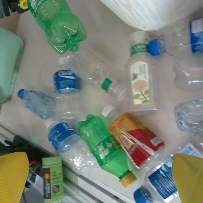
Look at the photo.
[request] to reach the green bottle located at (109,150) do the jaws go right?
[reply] Yes.
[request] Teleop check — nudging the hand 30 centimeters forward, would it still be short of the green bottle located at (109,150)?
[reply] No.
